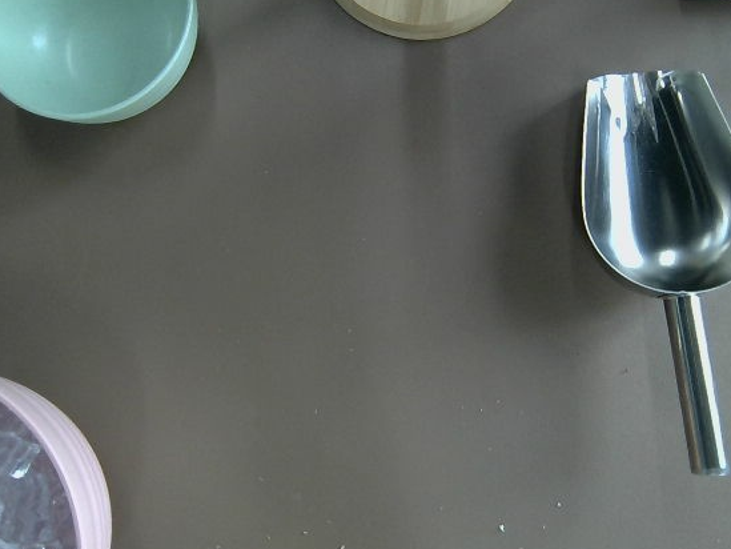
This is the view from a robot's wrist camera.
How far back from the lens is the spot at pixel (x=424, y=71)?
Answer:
39.6cm
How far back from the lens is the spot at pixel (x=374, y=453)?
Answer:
38.3cm
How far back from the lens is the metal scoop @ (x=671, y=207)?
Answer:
35.2cm
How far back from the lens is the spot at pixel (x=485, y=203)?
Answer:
38.7cm
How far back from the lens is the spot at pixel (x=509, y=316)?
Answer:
38.2cm
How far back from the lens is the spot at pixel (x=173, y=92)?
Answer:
40.8cm
